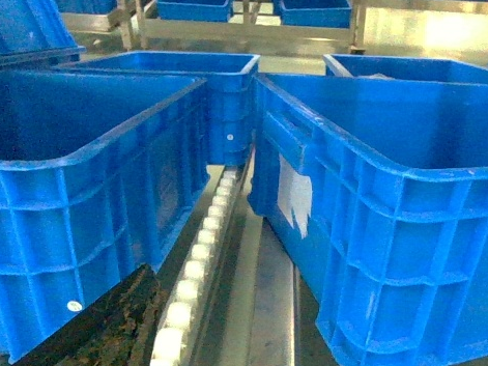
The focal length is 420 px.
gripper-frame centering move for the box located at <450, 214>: Right: 77 millimetres, down: 66 millimetres.
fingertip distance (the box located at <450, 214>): 163 millimetres.
